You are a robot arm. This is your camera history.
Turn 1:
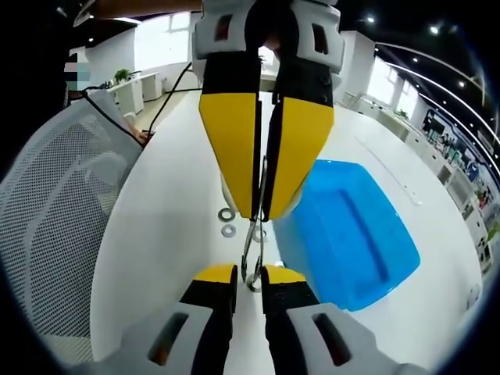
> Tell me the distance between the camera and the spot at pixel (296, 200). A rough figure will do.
65 mm
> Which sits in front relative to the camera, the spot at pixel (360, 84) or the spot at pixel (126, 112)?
the spot at pixel (126, 112)
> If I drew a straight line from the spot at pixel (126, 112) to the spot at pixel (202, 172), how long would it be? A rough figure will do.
3757 mm
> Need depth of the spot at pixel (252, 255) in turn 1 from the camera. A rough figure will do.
153 mm
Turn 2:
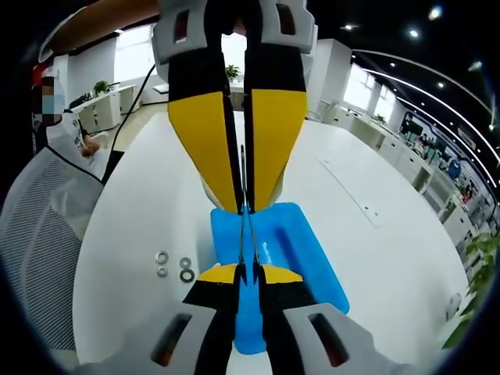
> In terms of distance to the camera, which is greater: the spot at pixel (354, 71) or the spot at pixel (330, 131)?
the spot at pixel (354, 71)
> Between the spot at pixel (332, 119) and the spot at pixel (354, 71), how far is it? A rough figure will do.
2203 mm
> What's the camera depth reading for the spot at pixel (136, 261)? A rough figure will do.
169 mm
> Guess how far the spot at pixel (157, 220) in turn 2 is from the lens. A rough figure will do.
228 mm
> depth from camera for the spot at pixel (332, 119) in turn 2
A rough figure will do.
3195 mm
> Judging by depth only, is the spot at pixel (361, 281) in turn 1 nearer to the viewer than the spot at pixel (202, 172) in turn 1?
yep
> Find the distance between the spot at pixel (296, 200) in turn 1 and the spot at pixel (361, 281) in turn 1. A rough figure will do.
155 mm
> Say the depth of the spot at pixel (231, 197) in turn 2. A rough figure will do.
63 mm
